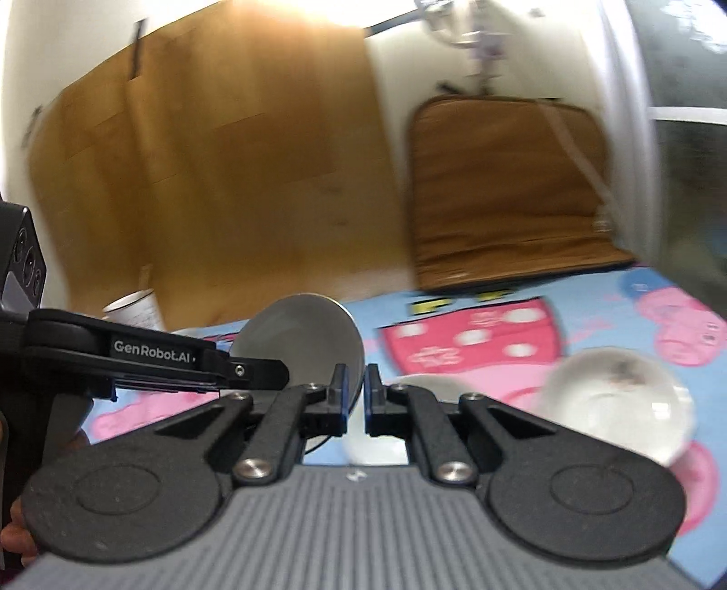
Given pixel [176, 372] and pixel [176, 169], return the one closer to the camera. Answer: pixel [176, 372]
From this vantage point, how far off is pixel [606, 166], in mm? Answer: 463
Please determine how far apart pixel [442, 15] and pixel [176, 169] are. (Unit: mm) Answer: 507
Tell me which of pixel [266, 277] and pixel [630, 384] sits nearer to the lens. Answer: pixel [630, 384]
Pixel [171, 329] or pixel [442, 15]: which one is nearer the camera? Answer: pixel [442, 15]
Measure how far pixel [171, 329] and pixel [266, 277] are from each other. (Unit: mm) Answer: 205
